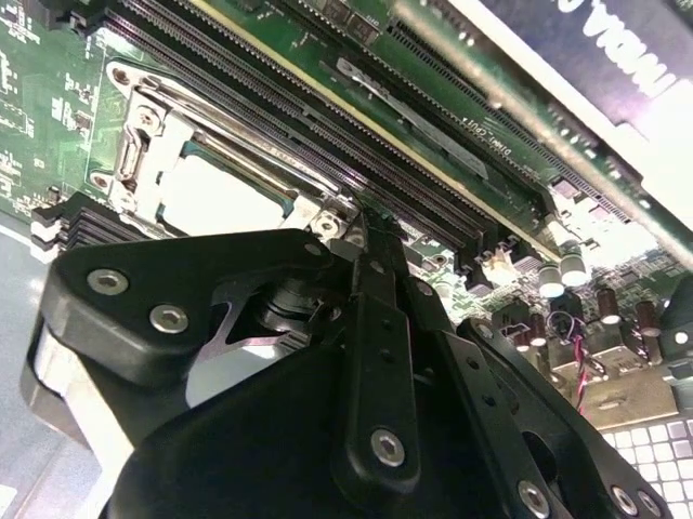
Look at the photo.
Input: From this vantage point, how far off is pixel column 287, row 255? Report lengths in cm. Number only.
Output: 11
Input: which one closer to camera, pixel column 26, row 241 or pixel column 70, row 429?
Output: pixel column 70, row 429
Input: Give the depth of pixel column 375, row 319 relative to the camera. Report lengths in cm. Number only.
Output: 9
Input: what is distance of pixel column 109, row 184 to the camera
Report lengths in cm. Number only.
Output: 17
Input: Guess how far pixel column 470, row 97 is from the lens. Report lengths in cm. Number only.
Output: 12
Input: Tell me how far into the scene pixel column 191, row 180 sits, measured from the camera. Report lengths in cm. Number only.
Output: 15
